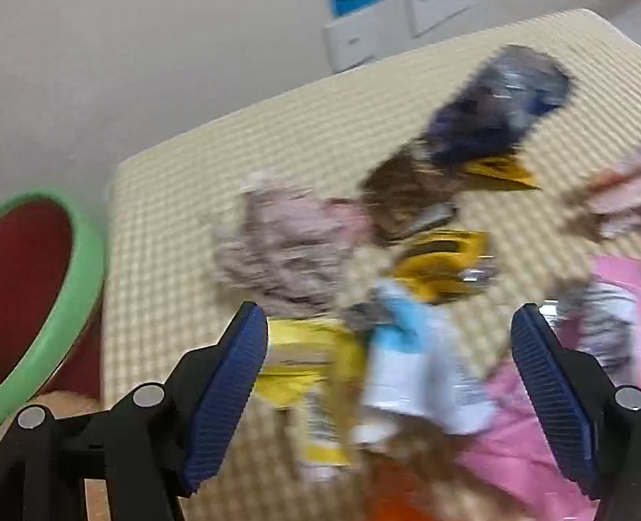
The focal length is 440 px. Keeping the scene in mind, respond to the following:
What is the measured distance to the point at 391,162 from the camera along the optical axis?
0.254 meters

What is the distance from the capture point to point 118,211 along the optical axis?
0.351 metres

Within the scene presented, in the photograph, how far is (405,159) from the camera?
0.825ft

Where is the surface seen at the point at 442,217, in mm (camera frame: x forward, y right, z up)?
(244, 70, 24)

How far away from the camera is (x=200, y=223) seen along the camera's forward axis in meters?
0.319

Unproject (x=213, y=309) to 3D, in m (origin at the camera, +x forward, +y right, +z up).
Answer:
(0.274, -0.069, -0.032)

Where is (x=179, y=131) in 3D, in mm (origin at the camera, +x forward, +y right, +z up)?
(573, -203, 175)

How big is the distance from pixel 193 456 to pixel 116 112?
0.540 m

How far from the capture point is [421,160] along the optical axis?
25.4 cm

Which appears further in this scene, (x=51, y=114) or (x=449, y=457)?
(x=51, y=114)

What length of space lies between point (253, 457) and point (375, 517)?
0.072 meters

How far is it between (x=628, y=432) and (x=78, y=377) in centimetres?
32.3

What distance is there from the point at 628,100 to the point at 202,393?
0.391 metres

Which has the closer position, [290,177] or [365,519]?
[365,519]

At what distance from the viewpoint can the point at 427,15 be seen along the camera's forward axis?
686mm

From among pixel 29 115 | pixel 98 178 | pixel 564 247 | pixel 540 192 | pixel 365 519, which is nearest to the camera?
pixel 365 519

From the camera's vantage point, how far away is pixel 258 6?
0.513 meters

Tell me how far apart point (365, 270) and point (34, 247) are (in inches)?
14.44

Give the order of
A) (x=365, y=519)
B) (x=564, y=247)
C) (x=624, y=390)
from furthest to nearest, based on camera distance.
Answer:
(x=564, y=247), (x=365, y=519), (x=624, y=390)

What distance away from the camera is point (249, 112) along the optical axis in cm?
38.4

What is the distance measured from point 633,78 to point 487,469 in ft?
1.216

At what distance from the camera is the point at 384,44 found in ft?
2.229

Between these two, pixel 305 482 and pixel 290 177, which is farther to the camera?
pixel 290 177
